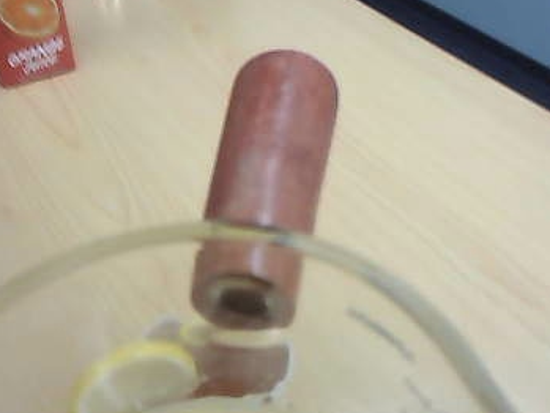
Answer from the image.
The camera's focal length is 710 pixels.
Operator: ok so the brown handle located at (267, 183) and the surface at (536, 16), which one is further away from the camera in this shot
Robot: the surface at (536, 16)
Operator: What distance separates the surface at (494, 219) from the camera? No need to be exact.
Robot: 0.53 metres
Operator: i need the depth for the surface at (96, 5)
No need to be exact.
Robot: 0.80 metres
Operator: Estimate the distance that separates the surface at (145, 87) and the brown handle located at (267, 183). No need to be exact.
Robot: 0.60 metres
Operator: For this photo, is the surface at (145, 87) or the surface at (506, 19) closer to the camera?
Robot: the surface at (145, 87)
